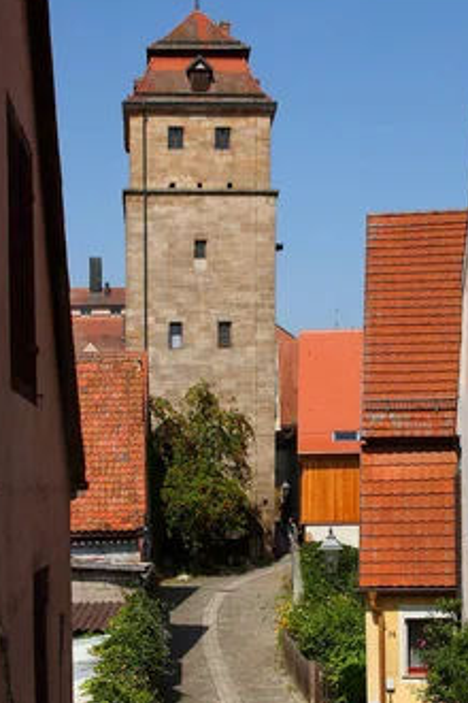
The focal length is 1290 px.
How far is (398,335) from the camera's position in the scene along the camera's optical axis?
21458mm

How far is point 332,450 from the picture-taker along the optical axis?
44.2 meters

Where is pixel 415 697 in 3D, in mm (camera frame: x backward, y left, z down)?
(-19906, -2850, 5413)

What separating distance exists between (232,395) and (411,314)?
27515mm

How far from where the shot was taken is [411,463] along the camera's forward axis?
20.3 meters

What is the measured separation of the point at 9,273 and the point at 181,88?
151 feet

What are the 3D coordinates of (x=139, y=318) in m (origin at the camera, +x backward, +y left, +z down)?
(-49.30, 3.62, -1.25)

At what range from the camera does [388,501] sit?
2027 centimetres

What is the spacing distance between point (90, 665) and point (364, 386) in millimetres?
6658

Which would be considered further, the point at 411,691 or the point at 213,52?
the point at 213,52

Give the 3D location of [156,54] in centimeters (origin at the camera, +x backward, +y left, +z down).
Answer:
(-5284, 315, -1202)

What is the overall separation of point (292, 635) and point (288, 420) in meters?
36.2

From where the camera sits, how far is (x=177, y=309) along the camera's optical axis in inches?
1949

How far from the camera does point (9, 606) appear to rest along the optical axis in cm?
627

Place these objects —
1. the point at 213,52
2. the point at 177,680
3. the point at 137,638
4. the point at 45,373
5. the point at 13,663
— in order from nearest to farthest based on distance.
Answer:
1. the point at 13,663
2. the point at 45,373
3. the point at 137,638
4. the point at 177,680
5. the point at 213,52

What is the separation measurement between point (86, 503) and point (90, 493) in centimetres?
41

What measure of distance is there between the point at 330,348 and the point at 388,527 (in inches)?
1236

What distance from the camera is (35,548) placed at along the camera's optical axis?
751cm

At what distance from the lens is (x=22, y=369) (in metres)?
7.09

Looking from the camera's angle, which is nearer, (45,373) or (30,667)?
(30,667)

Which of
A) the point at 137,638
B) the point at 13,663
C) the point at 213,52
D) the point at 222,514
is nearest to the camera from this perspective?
the point at 13,663

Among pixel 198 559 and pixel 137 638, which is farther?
pixel 198 559

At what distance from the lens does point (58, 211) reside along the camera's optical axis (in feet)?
28.5
